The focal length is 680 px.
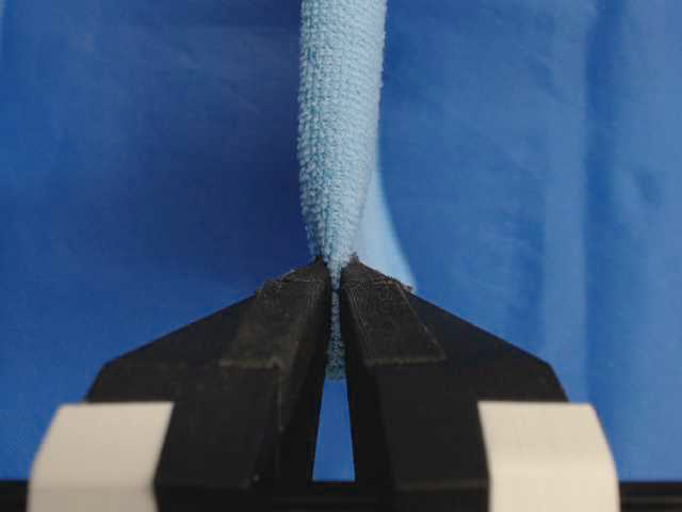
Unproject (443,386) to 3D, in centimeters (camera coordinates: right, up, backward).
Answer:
(1.5, -1.8, -8.9)

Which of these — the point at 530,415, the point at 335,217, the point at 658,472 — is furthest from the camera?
the point at 658,472

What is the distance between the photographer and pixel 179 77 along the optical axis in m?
0.28

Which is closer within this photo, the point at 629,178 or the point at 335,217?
the point at 335,217

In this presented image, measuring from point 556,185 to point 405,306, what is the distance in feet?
0.59

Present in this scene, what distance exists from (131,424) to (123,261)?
0.21 m

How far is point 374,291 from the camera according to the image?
0.425 ft

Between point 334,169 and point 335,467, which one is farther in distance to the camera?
point 335,467

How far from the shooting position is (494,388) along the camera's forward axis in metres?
0.09

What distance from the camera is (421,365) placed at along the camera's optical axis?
9.4cm

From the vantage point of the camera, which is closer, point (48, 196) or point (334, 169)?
point (334, 169)

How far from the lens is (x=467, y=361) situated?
94 millimetres

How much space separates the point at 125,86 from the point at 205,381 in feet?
0.73

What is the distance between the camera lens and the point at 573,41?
0.28 meters

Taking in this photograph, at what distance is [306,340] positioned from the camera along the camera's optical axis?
0.11 metres

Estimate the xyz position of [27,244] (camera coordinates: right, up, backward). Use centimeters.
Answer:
(-12.5, 0.3, -28.0)

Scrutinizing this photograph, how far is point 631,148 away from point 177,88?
19.0 cm

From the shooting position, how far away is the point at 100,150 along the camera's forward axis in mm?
282

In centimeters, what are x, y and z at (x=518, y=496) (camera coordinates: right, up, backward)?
(1.9, -2.5, -6.9)

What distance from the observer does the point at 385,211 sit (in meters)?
0.28

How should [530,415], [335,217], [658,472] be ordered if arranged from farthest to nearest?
[658,472], [335,217], [530,415]

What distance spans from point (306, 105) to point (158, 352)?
70 millimetres

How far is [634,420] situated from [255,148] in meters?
0.19
